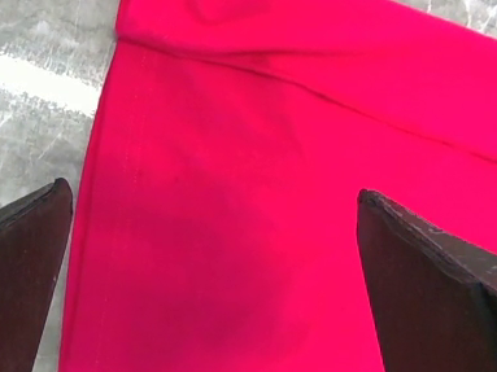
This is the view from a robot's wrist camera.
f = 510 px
tcp to the cloth near [270, 92] along the approach axis, how far
Round it.
12 cm
gripper has to go left to reach the cloth near [270, 92]?
Nope
